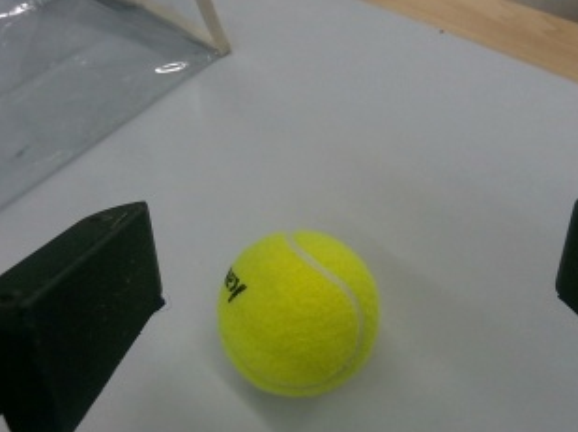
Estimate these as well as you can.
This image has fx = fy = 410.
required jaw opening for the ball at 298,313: 6 centimeters
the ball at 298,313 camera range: 14 centimeters
